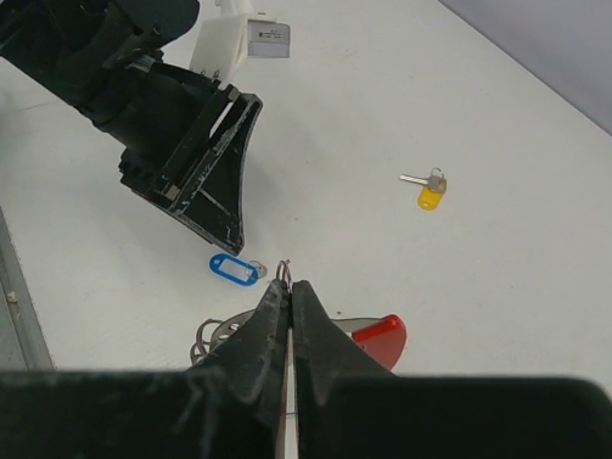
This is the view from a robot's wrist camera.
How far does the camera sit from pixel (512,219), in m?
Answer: 0.524 metres
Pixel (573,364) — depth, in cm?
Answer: 43.0 centimetres
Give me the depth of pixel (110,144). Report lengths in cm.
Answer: 51.9 centimetres
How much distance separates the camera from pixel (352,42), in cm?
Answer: 68.9 centimetres
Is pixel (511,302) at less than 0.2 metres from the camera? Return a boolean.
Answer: false
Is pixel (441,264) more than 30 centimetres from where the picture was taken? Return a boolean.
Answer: true
